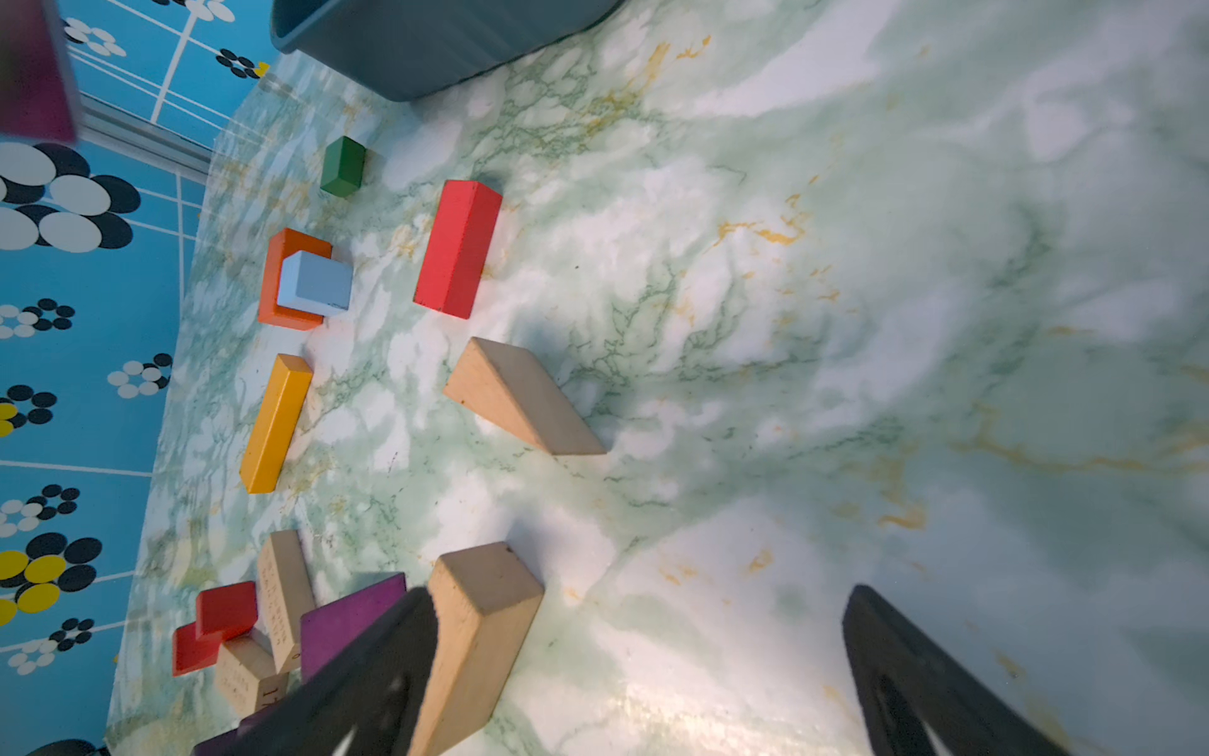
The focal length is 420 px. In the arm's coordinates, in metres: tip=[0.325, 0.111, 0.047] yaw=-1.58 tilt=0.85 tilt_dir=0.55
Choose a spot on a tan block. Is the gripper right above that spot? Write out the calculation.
Tan block: pixel (485, 589)
Spot straight below the gripper: (698, 576)
Error right in the picture ~ -0.070 m
Error up in the picture ~ -0.008 m
Picture right, in the arm's axes = (cos(yaw), sin(yaw)) = (cos(-1.58), sin(-1.58)) = (-0.009, -1.000)
Picture up, in the arm's axes = (-sin(yaw), cos(yaw)) = (1.000, -0.009)
Move = error right * picture right + error up * picture up = -0.070 * (-0.009, -1.000) + (-0.008) * (1.000, -0.009) = (-0.007, 0.070) m
Goal = tip + move = (0.325, 0.111) + (-0.007, 0.070) = (0.318, 0.181) m
Length of the move = sqrt((-0.007)**2 + 0.070**2) = 0.070 m
Lined up (within 0.02 m)? 0.070 >= 0.02, so no
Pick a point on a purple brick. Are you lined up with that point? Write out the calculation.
Purple brick: pixel (334, 625)
Spot straight below the gripper: (698, 576)
Error right in the picture ~ -0.183 m
Error up in the picture ~ -0.040 m
Picture right, in the arm's axes = (cos(yaw), sin(yaw)) = (cos(-1.58), sin(-1.58)) = (-0.009, -1.000)
Picture up, in the arm's axes = (-sin(yaw), cos(yaw)) = (1.000, -0.009)
Move = error right * picture right + error up * picture up = -0.183 * (-0.009, -1.000) + (-0.040) * (1.000, -0.009) = (-0.038, 0.183) m
Goal = tip + move = (0.325, 0.111) + (-0.038, 0.183) = (0.287, 0.294) m
Length of the move = sqrt((-0.038)**2 + 0.183**2) = 0.187 m
Lined up (within 0.02 m)? 0.187 >= 0.02, so no
